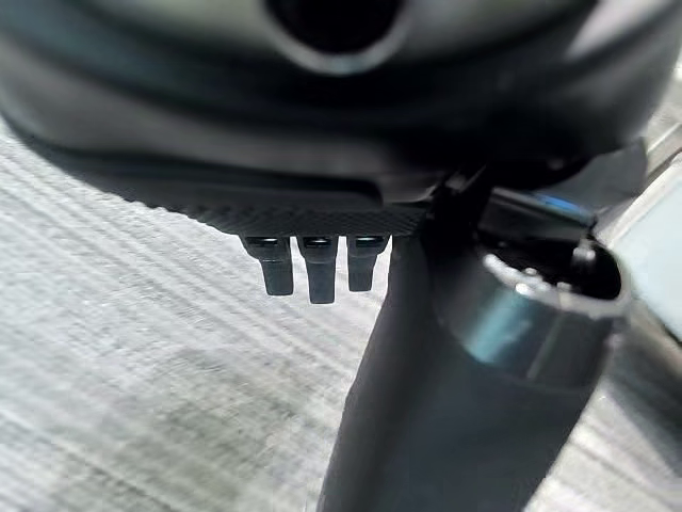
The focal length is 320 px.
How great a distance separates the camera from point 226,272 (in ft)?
0.77

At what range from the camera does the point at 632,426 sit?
15.78 inches

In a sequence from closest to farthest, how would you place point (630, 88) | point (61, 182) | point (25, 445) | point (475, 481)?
point (630, 88), point (475, 481), point (25, 445), point (61, 182)

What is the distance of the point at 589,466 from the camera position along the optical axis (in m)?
0.30

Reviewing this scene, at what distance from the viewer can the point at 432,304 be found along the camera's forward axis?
60 millimetres

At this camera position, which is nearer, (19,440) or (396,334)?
(396,334)

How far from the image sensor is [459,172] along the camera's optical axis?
0.06 m

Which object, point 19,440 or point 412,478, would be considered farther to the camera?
point 19,440

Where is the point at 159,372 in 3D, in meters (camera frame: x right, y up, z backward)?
(-0.101, -0.053, -0.170)

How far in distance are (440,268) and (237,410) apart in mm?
160

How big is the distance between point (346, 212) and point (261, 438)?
15.2 cm

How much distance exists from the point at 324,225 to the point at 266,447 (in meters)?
0.14

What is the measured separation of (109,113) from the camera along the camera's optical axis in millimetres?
44

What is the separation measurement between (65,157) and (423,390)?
7.1cm

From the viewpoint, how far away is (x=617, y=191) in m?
0.06

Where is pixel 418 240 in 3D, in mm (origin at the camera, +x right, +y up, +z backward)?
(13, 6, -68)

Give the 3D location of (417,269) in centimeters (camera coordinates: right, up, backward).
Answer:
(1.3, 0.0, -6.6)

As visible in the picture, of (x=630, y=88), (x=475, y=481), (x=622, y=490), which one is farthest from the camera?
(x=622, y=490)

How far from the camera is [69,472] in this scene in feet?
0.42

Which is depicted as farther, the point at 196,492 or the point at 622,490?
the point at 622,490

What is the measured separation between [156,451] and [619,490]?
1.301 ft

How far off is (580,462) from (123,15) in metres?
0.41

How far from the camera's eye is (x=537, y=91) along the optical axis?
0.143 feet
